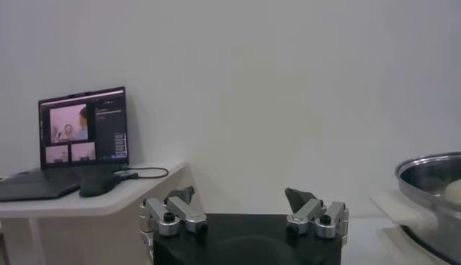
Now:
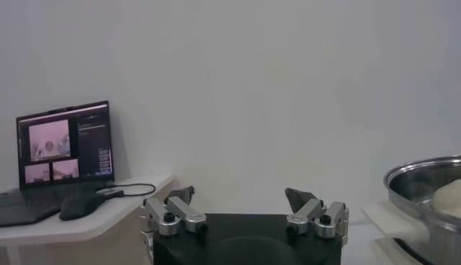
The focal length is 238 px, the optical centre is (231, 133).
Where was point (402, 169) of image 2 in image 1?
[414, 162]
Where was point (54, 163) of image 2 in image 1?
[72, 145]
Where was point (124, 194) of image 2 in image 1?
[138, 176]
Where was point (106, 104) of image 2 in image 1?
[123, 90]
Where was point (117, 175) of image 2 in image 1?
[131, 159]
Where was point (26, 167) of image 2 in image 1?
[46, 148]
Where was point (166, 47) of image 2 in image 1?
[182, 35]
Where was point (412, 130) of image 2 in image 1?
[427, 126]
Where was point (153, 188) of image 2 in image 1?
[166, 172]
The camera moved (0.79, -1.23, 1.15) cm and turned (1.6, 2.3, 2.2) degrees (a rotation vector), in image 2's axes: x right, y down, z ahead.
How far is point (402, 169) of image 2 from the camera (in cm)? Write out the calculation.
Match in image 1: (414, 162)
Lens distortion: small
Without the rotation = (414, 162) rotated by (-1.6, -2.3, -2.2) degrees = (401, 161)
Shift in y = 161 - 169 = -8 px, too small to triangulate
Estimated depth ~ 41.0 cm
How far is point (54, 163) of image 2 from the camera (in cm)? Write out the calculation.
Match in image 1: (72, 145)
Lens distortion: small
Without the rotation = (72, 145) rotated by (-1.6, -2.3, -2.2) degrees = (58, 159)
Shift in x = 58 - 54 = 4 px, too small to triangulate
Estimated depth ~ 76.6 cm
